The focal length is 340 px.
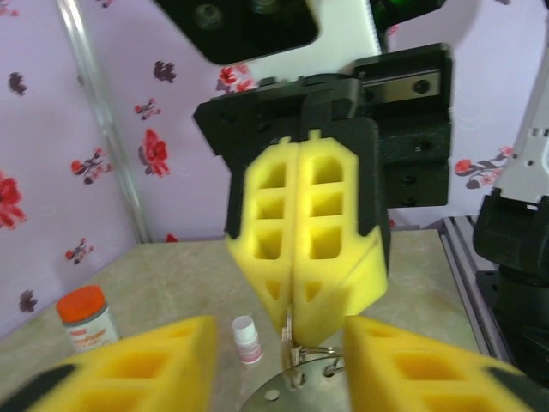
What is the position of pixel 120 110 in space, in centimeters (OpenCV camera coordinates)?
(-37.3, -23.1, 81.2)

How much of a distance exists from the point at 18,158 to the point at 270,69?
68.9 centimetres

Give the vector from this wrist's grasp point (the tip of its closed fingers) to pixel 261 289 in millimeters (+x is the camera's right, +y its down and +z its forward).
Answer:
(-5, -4, 9)

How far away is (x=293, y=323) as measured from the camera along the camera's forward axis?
0.097 metres

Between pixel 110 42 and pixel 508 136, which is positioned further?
pixel 110 42

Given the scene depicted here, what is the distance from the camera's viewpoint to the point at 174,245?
0.812 metres

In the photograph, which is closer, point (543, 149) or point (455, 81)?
point (543, 149)

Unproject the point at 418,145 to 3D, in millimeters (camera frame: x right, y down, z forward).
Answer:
(58, -24, 135)

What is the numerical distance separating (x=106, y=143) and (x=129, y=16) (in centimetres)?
29.5

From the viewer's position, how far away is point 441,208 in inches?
26.45

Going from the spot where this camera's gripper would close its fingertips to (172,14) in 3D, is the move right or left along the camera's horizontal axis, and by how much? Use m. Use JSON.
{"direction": "left", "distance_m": 0.033}

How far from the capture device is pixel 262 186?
0.396 feet

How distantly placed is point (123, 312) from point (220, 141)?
52.1cm

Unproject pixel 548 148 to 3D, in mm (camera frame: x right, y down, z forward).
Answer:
(250, -52, 304)

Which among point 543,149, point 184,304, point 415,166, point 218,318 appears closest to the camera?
point 415,166

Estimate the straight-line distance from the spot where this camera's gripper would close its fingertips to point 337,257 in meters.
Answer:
0.023

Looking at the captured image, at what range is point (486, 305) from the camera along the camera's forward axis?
41.6cm

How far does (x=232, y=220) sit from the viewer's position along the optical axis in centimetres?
11.6

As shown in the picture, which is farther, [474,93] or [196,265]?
[196,265]

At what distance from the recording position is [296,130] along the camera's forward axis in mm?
125

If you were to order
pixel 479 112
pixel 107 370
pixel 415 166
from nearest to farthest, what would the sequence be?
pixel 107 370 < pixel 415 166 < pixel 479 112

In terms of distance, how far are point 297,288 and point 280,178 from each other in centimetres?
4.1

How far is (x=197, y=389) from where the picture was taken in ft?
0.247

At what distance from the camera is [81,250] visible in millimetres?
737

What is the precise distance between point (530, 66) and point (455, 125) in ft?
0.453

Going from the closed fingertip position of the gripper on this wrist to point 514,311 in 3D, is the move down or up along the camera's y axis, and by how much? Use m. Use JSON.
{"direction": "down", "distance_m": 0.083}

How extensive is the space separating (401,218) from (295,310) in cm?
65.8
